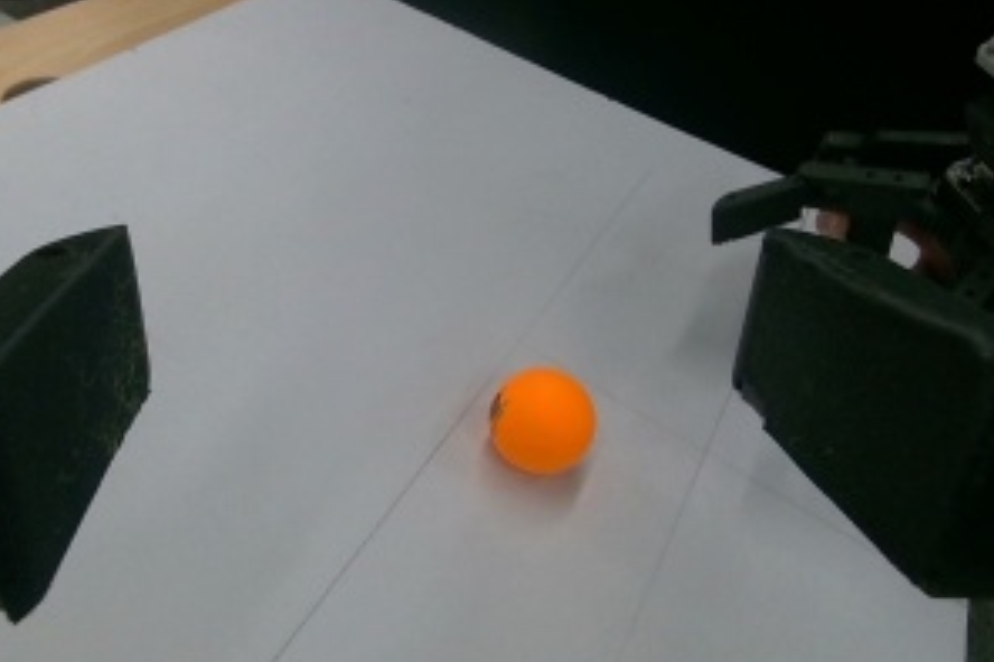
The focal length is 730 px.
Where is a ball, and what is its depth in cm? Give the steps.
Location: (542, 421)
Edges: (544, 367), (544, 475)
Apparent size = 475 - 367 = 108 px
Real size ~ 4.0 cm
Distance from the camera = focal length * real size / apparent size = 730 * 4.0 / 108 = 27.0 cm
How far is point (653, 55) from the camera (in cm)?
99.0
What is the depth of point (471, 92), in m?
0.484
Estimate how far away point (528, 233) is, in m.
0.391
